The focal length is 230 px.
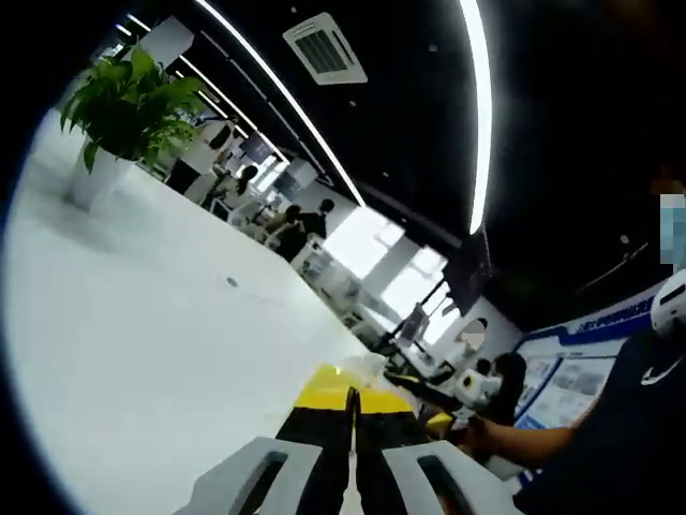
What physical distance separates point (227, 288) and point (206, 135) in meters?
2.335

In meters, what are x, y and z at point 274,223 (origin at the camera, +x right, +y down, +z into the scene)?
(-1.167, -0.818, 3.112)

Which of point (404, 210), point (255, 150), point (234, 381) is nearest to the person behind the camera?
point (234, 381)

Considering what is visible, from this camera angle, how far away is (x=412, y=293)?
4.982m

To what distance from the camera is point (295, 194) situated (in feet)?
12.263

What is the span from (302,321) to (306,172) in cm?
643.9

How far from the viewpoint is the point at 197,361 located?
0.256m

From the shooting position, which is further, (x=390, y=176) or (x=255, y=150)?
(x=390, y=176)

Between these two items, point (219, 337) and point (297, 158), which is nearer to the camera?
point (219, 337)

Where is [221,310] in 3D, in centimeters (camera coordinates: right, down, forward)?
(-27.9, 6.5, 41.4)

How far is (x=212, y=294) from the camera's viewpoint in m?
0.433

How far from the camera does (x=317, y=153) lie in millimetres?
5360

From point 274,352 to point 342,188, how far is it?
21.206ft

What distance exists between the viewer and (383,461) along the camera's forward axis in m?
0.048

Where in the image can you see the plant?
(120, 105)

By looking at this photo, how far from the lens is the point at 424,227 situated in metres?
4.359

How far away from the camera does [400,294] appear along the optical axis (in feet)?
16.576

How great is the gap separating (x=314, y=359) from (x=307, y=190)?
715.9cm
